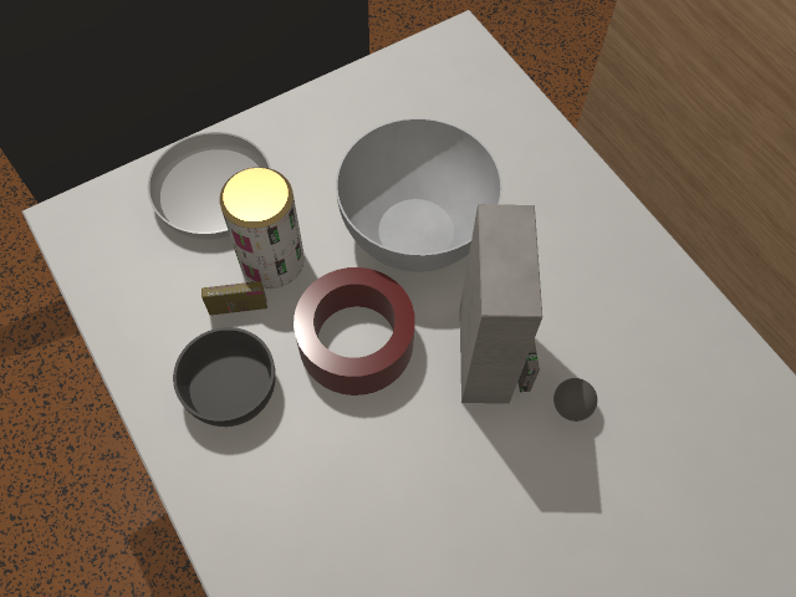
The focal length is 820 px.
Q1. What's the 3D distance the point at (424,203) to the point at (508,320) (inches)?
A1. Roughly 11.5 inches.

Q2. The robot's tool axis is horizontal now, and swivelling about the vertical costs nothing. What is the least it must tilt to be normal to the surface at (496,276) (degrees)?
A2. Roughly 90°.

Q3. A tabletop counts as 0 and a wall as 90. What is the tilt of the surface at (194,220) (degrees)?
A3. Roughly 0°.

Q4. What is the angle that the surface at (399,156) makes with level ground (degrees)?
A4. Roughly 66°.

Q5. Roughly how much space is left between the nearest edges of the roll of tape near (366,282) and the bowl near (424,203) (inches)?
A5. Roughly 0.4 inches.

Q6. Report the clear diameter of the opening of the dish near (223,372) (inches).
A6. Roughly 3.4 inches.

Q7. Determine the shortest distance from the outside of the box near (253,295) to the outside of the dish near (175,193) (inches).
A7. Roughly 2.7 inches.

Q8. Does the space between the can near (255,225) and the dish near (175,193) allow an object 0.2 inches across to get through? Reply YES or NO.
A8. YES.

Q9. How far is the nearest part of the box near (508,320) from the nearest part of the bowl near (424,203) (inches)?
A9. Roughly 0.8 inches.

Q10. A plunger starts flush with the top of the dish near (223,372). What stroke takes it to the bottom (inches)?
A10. Roughly 1.3 inches.

